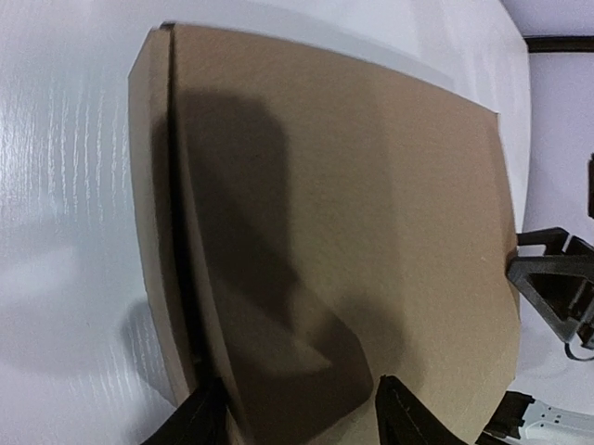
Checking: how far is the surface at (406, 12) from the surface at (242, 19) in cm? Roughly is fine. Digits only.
17
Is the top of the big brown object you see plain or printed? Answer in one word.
Plain
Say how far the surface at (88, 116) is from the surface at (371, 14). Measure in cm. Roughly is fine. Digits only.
21
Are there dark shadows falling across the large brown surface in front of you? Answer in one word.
Yes
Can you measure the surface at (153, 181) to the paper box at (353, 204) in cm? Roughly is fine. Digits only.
6
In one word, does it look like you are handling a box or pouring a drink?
Handling
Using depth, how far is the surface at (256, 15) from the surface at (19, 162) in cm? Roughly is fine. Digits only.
14
